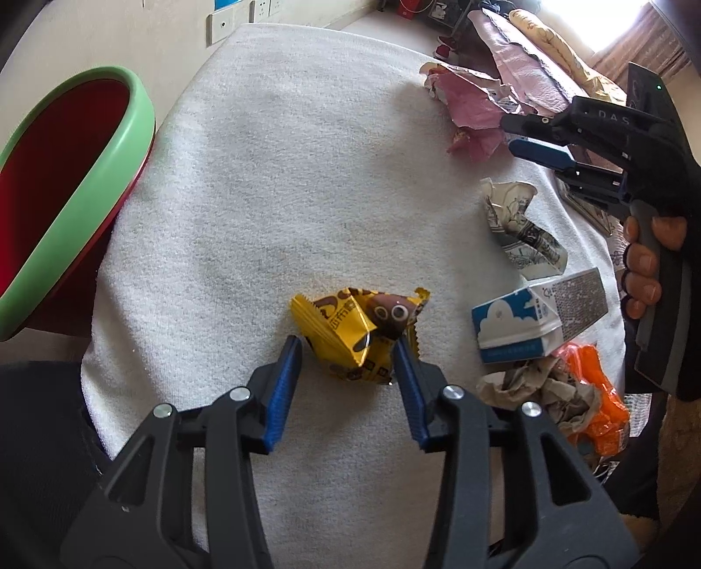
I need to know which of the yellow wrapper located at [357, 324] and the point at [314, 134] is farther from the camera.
Between the yellow wrapper located at [357, 324] and the point at [314, 134], the one lying at greater depth is the point at [314, 134].
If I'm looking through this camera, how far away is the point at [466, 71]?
The distance between the camera and the point at [466, 71] comes out to 0.205 m.
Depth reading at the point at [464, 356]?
The range from the camera to the point at [464, 356] is 0.145 m.
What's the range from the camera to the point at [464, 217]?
Measured from the camera, the point at [464, 217] is 0.177 m away.
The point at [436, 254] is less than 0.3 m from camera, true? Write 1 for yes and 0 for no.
1
